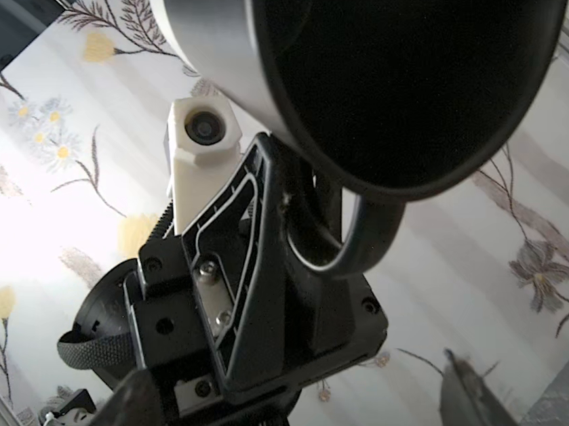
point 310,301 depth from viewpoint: 172mm.
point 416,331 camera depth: 737mm.
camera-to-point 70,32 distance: 783mm.
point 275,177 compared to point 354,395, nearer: Point 275,177.
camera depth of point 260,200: 154mm.
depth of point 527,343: 725mm.
